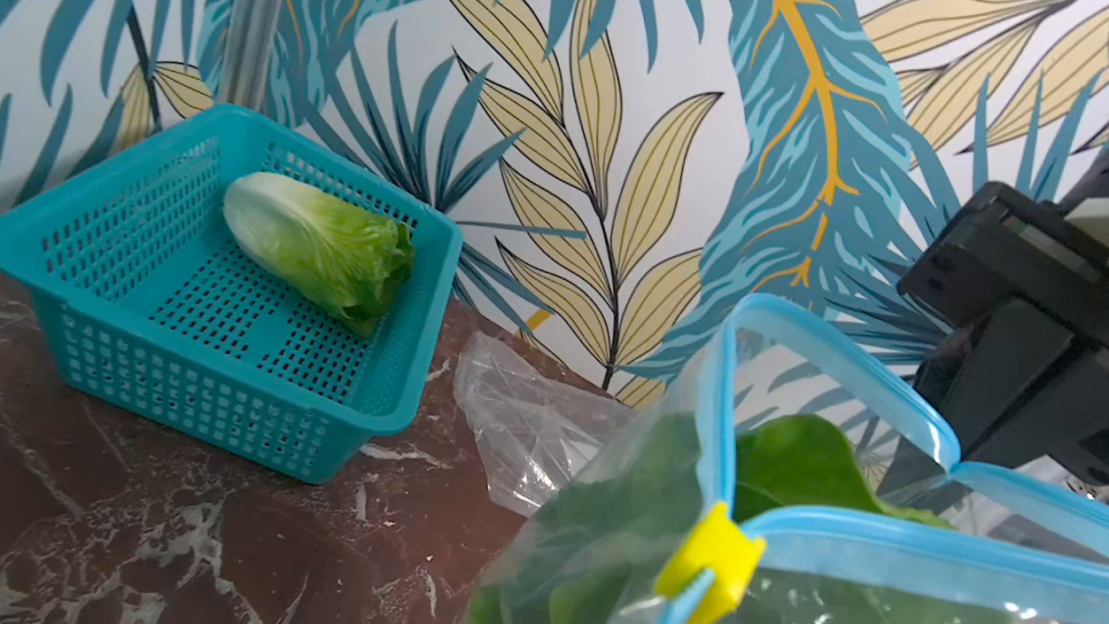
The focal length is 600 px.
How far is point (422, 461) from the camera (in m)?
0.532
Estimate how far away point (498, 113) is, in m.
0.689
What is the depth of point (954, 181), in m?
0.625
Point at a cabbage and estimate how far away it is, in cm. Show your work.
Position in the image: (315, 241)
Opposite edges: (286, 281), (341, 200)
Apparent size = √((341 − 286)² + (281 − 200)²) = 98 px
True size ≈ 9.1 cm
Distance = focal length × true size ÷ apparent size = 600 × 9.1 ÷ 98 = 55.7 cm
